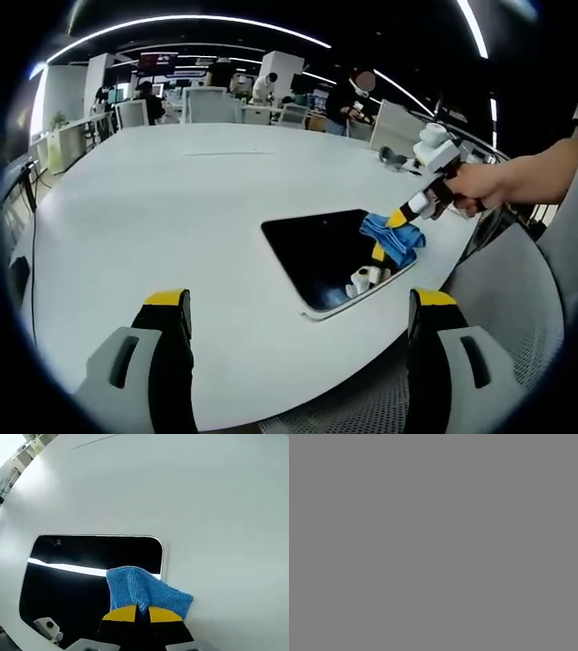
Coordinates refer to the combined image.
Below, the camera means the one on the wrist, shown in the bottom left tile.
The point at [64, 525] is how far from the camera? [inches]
Depth: 7.9 inches.

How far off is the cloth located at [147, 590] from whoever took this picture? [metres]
Close to 0.112 metres.

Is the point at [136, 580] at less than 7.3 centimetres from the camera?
No

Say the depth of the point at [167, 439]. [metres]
I'd say 0.262 metres.

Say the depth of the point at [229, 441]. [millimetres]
Maybe 234 millimetres.

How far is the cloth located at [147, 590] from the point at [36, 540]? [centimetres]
About 22.0 centimetres apart.

